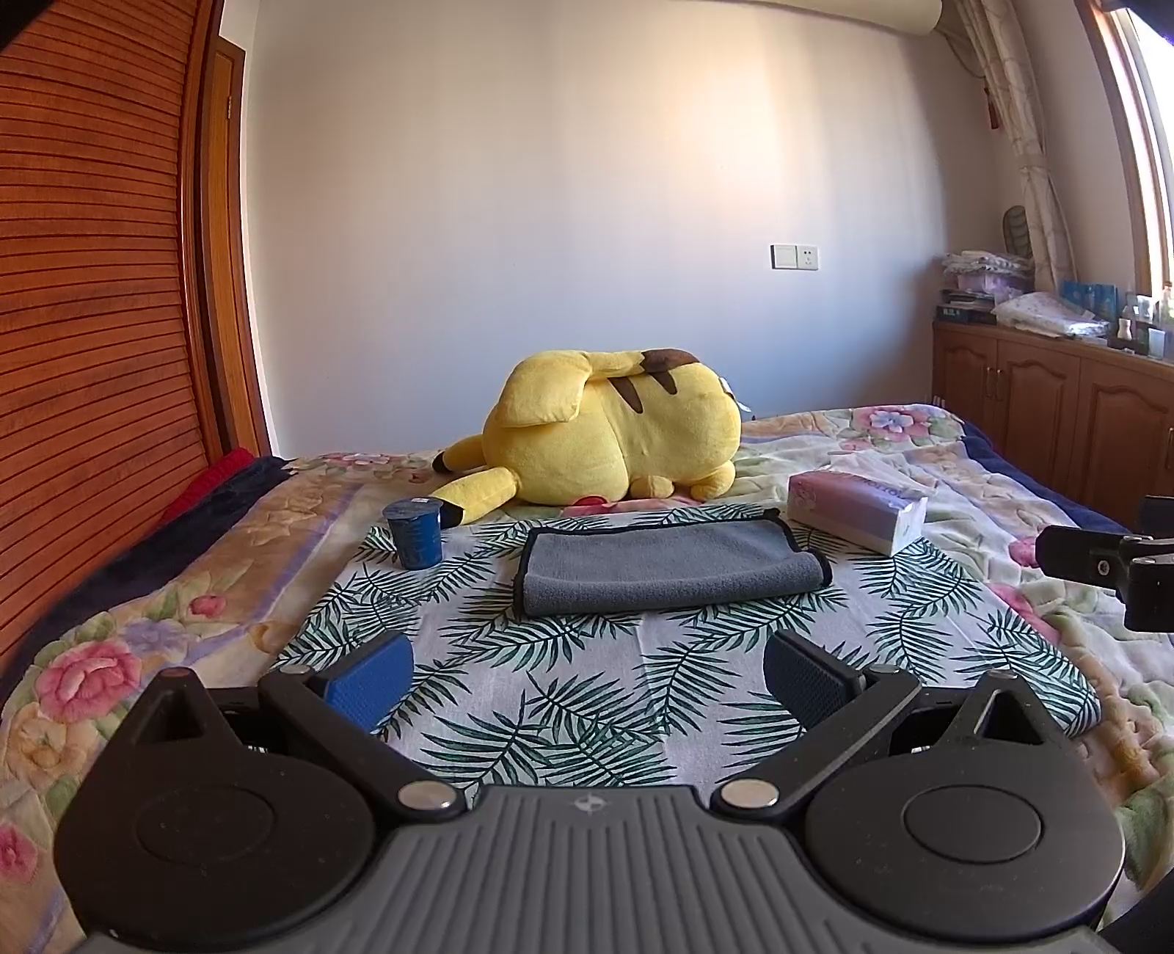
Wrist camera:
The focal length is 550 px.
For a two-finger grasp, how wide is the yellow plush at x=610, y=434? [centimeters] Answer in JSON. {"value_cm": 21.3}
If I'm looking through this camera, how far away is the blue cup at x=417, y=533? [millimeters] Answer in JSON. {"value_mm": 564}
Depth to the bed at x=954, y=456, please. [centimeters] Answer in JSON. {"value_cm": 87.5}
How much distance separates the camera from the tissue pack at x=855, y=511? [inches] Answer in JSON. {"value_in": 21.9}
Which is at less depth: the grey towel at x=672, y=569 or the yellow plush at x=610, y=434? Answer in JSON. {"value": "grey towel"}
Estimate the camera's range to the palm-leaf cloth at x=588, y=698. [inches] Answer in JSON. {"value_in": 14.6}
